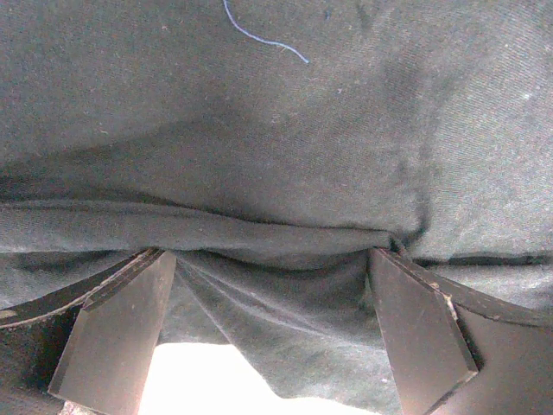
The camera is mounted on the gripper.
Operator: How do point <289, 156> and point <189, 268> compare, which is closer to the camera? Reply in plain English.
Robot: Point <289, 156> is closer.
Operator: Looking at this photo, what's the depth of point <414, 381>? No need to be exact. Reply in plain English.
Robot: 0.10m, roughly.
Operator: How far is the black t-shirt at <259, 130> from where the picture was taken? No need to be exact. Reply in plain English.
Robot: Approximately 0.11m.
